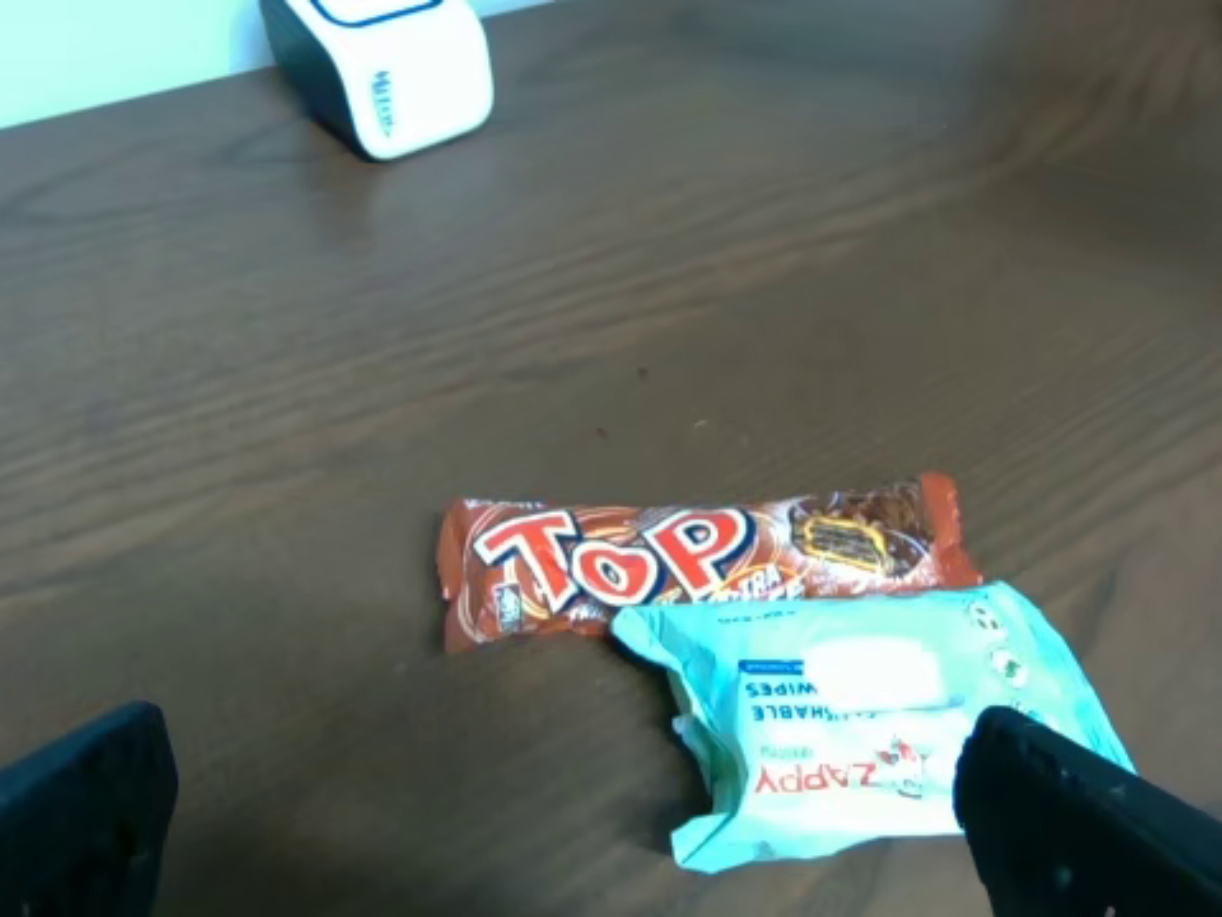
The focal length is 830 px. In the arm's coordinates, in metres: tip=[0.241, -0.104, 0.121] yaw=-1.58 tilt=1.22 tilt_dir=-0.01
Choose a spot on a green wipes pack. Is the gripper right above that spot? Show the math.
Green wipes pack: at (836, 689)
Where the gripper would land: below the image
Gap right in the image ≈ 0.072 m
Gap up in the image ≈ 0.063 m
Image right, in the arm's axes = (cos(yaw), sin(yaw)) = (cos(-1.58), sin(-1.58)) = (-0.009, -1.000)
Image up, in the arm's axes = (-sin(yaw), cos(yaw)) = (1.000, -0.009)
Move = gap right · image right + gap up · image up = 0.072 · (-0.009, -1.000) + 0.063 · (1.000, -0.009) = (0.062, -0.073) m
New position = tip + move = (0.241, -0.104) + (0.062, -0.073) = (0.303, -0.177) m
Distance to move = √(0.062² + (-0.073)²) = 0.096 m
Lined up (within 0.02 m)? 0.096 ≥ 0.02, so no
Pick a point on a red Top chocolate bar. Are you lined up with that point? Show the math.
Red Top chocolate bar: at (540, 564)
Where the gripper would land: below the image
Gap right in the image ≈ -0.004 m
Gap up in the image ≈ 0.113 m
Image right, in the arm's axes = (cos(yaw), sin(yaw)) = (cos(-1.58), sin(-1.58)) = (-0.009, -1.000)
Image up, in the arm's axes = (-sin(yaw), cos(yaw)) = (1.000, -0.009)
Move = gap right · image right + gap up · image up = -0.004 · (-0.009, -1.000) + 0.113 · (1.000, -0.009) = (0.113, 0.003) m
New position = tip + move = (0.241, -0.104) + (0.113, 0.003) = (0.354, -0.101) m
Distance to move = √(0.113² + 0.003²) = 0.113 m
Lined up (within 0.02 m)? 0.113 ≥ 0.02, so no
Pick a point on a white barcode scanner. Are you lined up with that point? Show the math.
White barcode scanner: at (383, 59)
Where the gripper would land: below the image
Gap right in the image ≈ -0.090 m
Gap up in the image ≈ 0.387 m
Image right, in the arm's axes = (cos(yaw), sin(yaw)) = (cos(-1.58), sin(-1.58)) = (-0.009, -1.000)
Image up, in the arm's axes = (-sin(yaw), cos(yaw)) = (1.000, -0.009)
Move = gap right · image right + gap up · image up = -0.090 · (-0.009, -1.000) + 0.387 · (1.000, -0.009) = (0.388, 0.087) m
New position = tip + move = (0.241, -0.104) + (0.388, 0.087) = (0.629, -0.017) m
Distance to move = √(0.388² + 0.087²) = 0.398 m
Lined up (within 0.02 m)? 0.398 ≥ 0.02, so no
